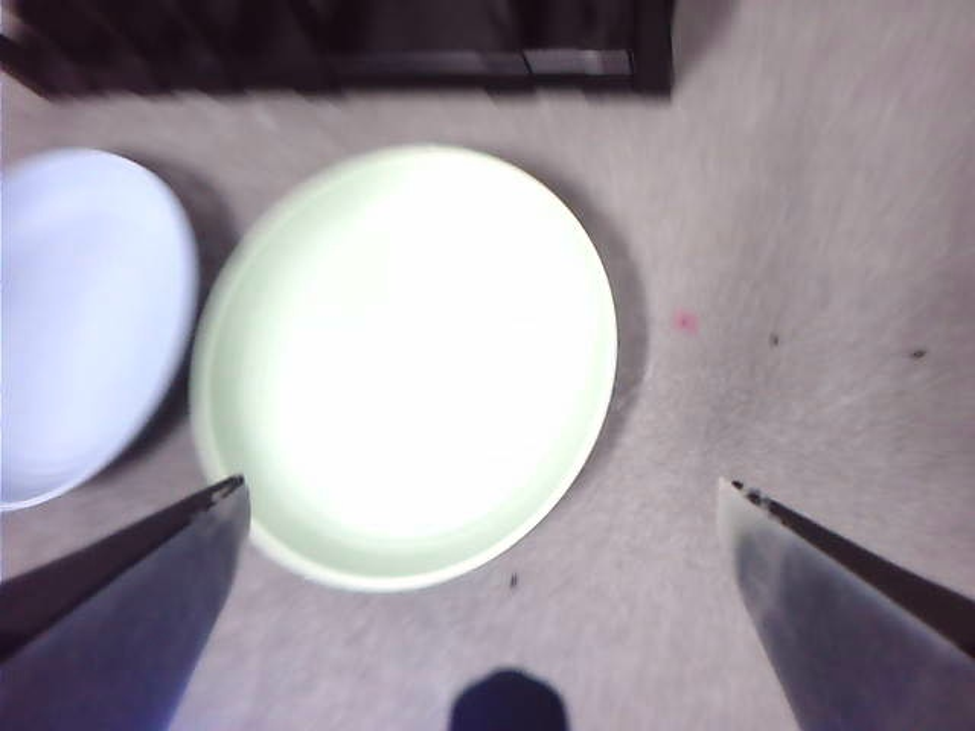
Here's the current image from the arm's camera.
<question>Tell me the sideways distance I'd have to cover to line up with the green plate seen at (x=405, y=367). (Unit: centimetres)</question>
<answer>left: 4.4 cm</answer>
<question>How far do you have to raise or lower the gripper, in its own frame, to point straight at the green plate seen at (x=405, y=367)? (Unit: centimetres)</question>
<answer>down: 4.8 cm</answer>
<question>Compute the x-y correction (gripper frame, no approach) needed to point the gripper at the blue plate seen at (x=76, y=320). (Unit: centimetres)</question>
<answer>left: 23.6 cm, down: 4.5 cm</answer>
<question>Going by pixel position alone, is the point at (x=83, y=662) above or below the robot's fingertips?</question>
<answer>below</answer>
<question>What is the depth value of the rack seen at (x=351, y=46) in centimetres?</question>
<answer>about 37.3 cm</answer>
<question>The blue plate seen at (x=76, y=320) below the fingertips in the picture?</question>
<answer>no</answer>
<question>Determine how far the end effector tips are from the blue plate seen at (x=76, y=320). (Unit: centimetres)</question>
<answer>about 35.0 cm</answer>
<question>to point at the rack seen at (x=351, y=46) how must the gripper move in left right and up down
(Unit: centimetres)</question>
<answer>left: 7.9 cm, up: 9.7 cm</answer>
